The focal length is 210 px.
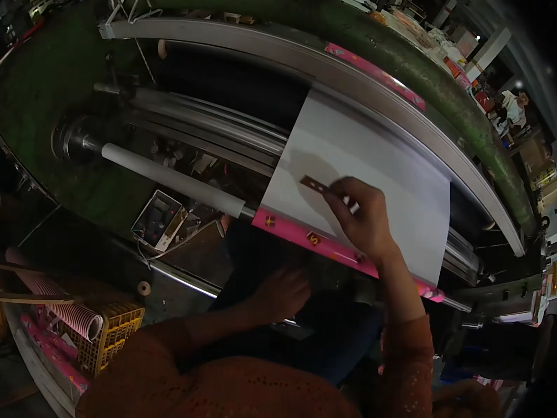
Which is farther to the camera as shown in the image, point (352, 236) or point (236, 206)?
point (236, 206)

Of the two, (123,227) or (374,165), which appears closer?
(374,165)

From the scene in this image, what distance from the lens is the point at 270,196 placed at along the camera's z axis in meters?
0.351

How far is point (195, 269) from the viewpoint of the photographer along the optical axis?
2.829ft

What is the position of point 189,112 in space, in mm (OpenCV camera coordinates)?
(-175, -197, 375)

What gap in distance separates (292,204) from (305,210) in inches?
0.95

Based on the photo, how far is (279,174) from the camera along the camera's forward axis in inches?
14.31

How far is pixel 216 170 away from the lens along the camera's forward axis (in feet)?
3.234

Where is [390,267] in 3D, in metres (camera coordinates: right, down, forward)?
(0.151, 0.077, 0.250)

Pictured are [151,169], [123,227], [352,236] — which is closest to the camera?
[352,236]

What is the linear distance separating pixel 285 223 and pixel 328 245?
0.077 m

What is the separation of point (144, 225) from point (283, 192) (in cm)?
67.3

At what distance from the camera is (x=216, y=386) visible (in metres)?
0.180

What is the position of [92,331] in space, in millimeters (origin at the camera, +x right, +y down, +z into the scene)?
(-616, 424, 424)

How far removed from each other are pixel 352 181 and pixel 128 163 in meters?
0.359

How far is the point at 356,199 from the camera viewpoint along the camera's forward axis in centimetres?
26.0

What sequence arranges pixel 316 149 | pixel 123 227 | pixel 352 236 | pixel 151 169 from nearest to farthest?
1. pixel 352 236
2. pixel 151 169
3. pixel 316 149
4. pixel 123 227

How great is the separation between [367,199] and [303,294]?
197mm

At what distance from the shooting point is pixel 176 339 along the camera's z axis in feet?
0.935

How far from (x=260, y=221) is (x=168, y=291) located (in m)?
0.900

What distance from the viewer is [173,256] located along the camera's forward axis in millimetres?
849

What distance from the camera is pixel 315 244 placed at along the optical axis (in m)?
0.320

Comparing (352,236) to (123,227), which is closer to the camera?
(352,236)
